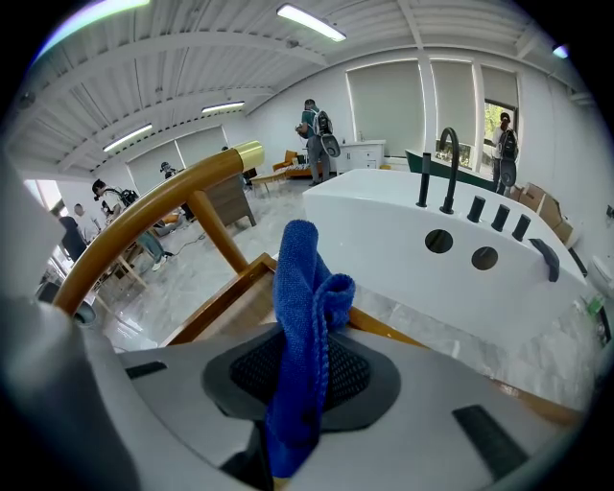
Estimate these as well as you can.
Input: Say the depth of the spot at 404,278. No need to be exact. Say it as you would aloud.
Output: Sixty-three centimetres
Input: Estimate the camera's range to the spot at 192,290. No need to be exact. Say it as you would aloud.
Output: One hundred seventeen centimetres
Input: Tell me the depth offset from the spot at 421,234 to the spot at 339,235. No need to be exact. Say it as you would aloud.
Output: Twenty-nine centimetres
